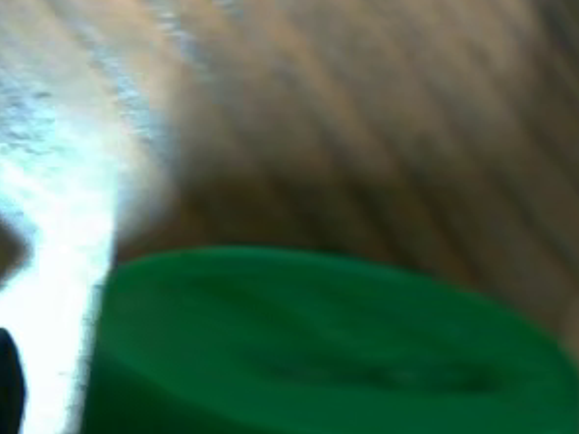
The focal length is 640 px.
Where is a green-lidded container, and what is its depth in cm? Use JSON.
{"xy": [313, 376], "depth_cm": 10.8}
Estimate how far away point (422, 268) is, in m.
0.125
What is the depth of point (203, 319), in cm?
11.0
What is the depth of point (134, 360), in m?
0.104
